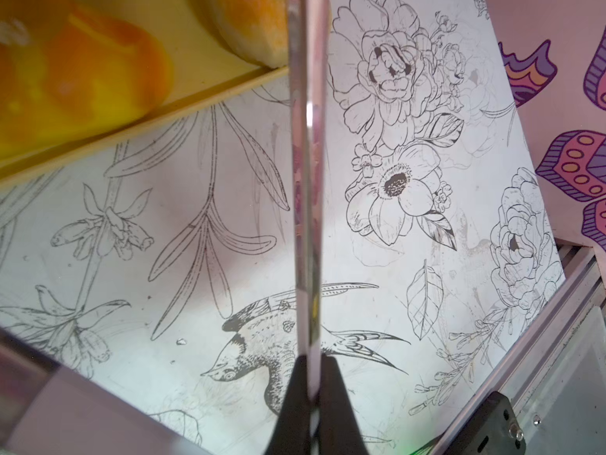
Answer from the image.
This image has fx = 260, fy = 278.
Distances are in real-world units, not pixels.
Q1. What is the distance between pixel (206, 78) and pixel (479, 432), measured point to point?
A1. Around 33.1 centimeters.

Q2. How far is pixel (262, 54) from me, looking through this camera?
A2. Around 13.6 centimeters.

Q3. between pixel (479, 432) and pixel (206, 78) which is further from camera
A3. Pixel (479, 432).

Q4. Determine whether pixel (551, 129) is located at a distance greater than 60 centimeters from the camera.
A4. No.

Q5. What is the depth value of pixel (67, 223)?
A5. Around 13.3 centimeters.

Q6. Say the depth of pixel (219, 49).
A6. Around 15.0 centimeters.

Q7. Pixel (76, 31) — depth?
A7. Around 10.5 centimeters.

